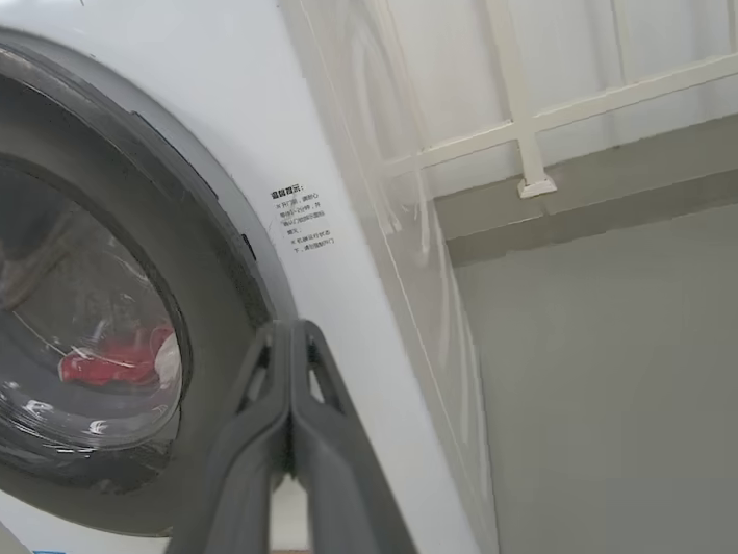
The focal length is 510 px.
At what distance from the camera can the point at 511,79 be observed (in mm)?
1007

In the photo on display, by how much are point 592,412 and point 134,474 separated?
56.5 centimetres

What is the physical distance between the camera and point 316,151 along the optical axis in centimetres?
29.9

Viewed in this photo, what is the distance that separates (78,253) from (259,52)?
309mm

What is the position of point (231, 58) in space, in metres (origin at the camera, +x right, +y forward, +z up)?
(-0.077, 0.273, 0.124)

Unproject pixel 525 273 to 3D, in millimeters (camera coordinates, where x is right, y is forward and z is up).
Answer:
(286, 1029, 8)

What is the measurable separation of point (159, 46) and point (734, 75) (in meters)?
1.255

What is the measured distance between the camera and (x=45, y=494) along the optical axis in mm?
472

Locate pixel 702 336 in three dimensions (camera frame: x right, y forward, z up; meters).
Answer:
(0.443, 0.777, -0.080)

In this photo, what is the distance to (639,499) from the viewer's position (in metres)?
0.603

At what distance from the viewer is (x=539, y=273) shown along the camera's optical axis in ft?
3.337

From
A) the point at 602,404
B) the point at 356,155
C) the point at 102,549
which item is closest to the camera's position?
the point at 356,155

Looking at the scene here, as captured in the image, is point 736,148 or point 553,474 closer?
point 553,474

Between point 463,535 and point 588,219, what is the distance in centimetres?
80.2

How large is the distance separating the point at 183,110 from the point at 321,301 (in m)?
0.154

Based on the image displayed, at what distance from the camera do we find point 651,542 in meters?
0.560

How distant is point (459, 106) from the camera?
1116mm

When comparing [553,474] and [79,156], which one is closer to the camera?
[79,156]

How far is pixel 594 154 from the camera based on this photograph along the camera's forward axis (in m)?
1.241

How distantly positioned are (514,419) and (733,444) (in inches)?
8.99

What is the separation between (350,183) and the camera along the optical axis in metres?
0.320

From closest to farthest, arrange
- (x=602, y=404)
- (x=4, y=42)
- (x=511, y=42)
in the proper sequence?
(x=4, y=42) → (x=602, y=404) → (x=511, y=42)

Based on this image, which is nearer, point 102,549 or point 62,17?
point 62,17
